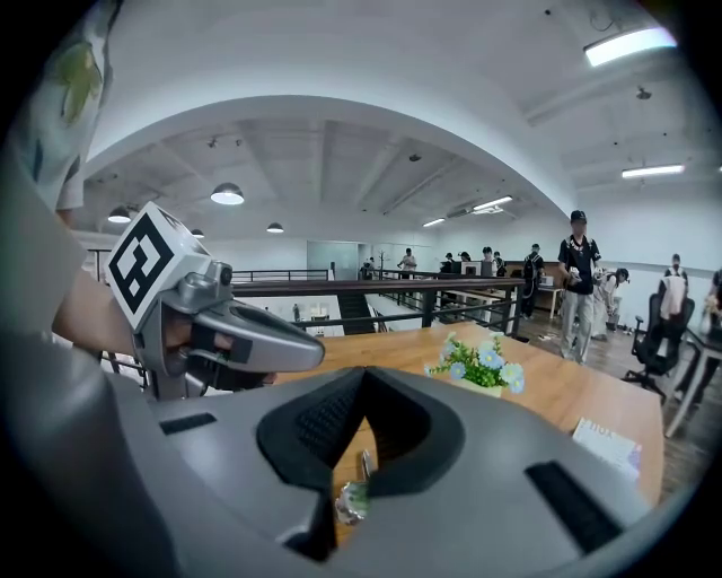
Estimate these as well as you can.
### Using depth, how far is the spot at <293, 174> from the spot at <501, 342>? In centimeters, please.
484.3 centimeters

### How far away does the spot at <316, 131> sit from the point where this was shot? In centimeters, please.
220.5 centimeters

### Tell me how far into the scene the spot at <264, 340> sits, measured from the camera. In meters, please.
0.111 meters

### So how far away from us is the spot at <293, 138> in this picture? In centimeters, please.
239.6 centimeters

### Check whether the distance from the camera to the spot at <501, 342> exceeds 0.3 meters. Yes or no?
yes

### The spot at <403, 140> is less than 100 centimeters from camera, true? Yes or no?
no

